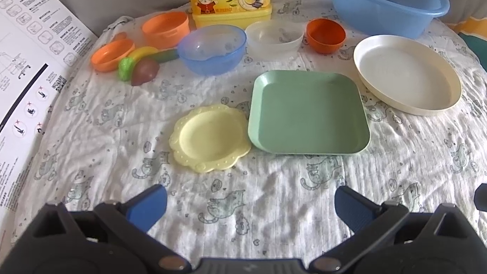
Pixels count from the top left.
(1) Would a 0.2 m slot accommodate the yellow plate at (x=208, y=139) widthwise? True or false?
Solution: True.
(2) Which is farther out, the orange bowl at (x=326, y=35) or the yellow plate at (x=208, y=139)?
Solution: Comparing the yellow plate at (x=208, y=139) and the orange bowl at (x=326, y=35), the more distant object is the orange bowl.
